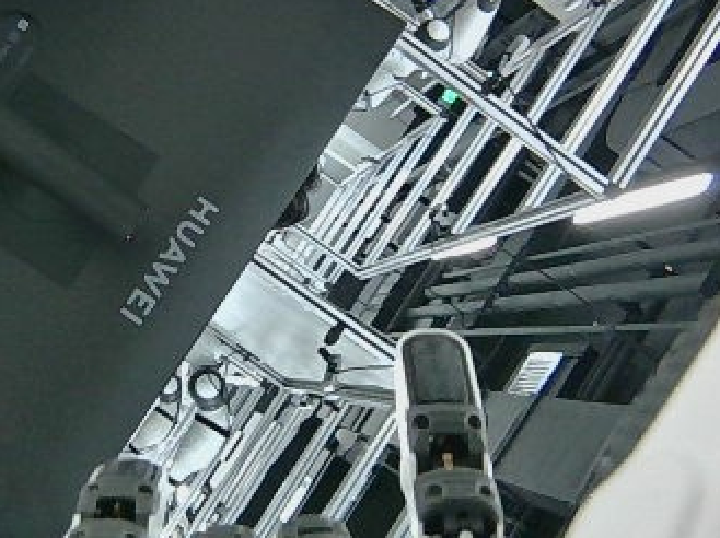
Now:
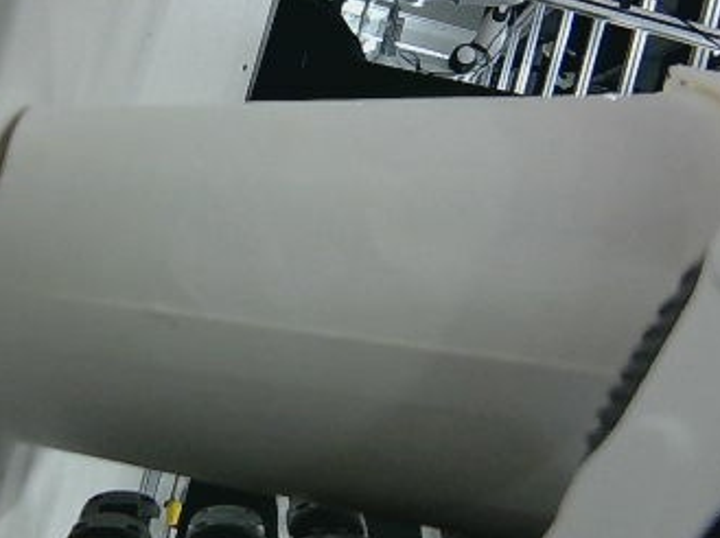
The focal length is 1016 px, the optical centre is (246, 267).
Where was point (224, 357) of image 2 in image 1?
out of view
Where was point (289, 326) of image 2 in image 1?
out of view
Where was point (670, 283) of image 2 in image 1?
out of view
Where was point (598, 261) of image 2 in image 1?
out of view
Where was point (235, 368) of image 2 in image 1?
out of view
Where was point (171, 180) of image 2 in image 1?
out of view
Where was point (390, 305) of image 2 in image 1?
out of view
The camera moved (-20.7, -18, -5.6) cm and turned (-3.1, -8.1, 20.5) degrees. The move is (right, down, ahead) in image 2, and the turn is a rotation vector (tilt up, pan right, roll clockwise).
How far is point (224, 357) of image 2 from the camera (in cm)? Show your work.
Same point in image 1: out of view, so can't triangulate
Depth ≈ 11.8 cm
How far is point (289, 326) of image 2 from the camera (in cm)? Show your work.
Same point in image 1: out of view, so can't triangulate
Depth ≈ 11.5 cm
